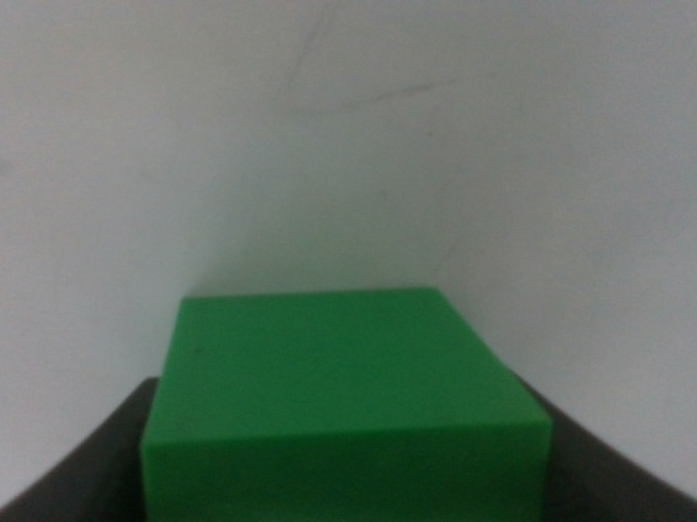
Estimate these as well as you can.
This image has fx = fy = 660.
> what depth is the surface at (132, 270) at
12.5 centimeters
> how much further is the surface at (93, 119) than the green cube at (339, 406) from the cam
2.5 centimeters
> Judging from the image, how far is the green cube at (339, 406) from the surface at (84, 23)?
7.9 centimeters
